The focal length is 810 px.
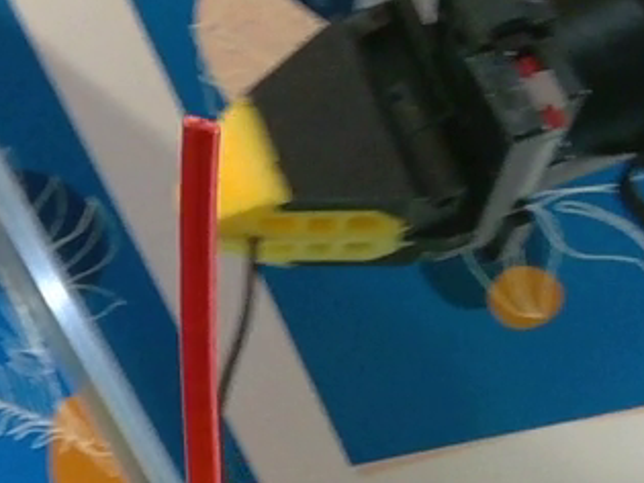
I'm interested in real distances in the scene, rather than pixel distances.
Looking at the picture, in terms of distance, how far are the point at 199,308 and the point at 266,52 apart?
2.257 feet

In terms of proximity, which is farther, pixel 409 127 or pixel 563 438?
pixel 563 438

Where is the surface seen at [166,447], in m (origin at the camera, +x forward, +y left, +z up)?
(0.912, 0.181, -0.240)

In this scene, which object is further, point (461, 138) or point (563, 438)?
point (563, 438)

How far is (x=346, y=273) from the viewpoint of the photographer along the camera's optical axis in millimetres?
787

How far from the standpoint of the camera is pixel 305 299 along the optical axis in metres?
0.81

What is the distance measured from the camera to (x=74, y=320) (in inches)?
33.84

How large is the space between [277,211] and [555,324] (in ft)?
1.94

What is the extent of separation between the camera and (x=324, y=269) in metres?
0.79

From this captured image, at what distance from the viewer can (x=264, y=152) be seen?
0.22 m

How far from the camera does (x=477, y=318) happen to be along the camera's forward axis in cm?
77.2

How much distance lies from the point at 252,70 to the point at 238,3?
5.9cm

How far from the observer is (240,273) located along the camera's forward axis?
0.81 m

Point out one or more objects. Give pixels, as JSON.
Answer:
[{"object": "red strand", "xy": [199, 375]}]

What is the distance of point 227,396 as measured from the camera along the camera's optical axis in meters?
0.87

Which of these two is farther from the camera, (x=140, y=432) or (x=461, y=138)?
(x=140, y=432)

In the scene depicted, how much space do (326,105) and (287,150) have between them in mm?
16

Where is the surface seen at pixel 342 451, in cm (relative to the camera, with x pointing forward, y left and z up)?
(85.8, -2.2, -22.4)
